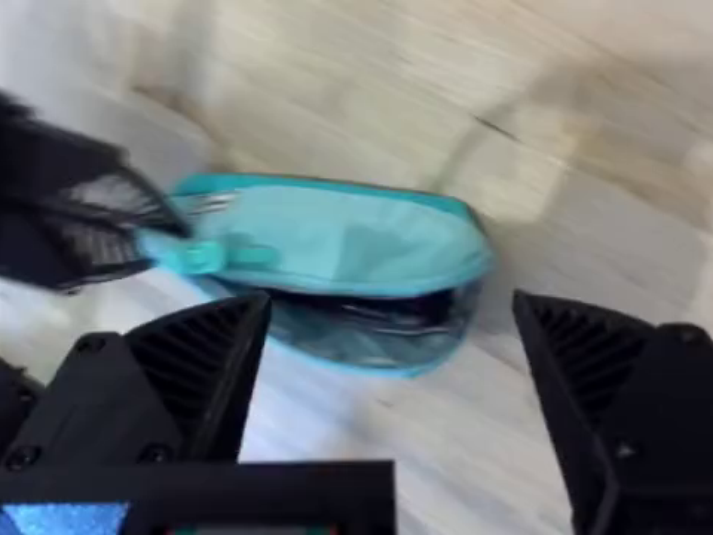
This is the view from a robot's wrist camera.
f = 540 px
Comparing how far pixel x=79, y=196 and pixel x=54, y=305 are from the camera, the nearer is pixel x=79, y=196.
Pixel x=88, y=306 appears at a camera distance of 0.472 m.
Of pixel x=670, y=232 and pixel x=236, y=119, nearest the camera position is pixel x=670, y=232.
Looking at pixel x=17, y=244 and pixel x=8, y=302, the one further back is pixel x=8, y=302.
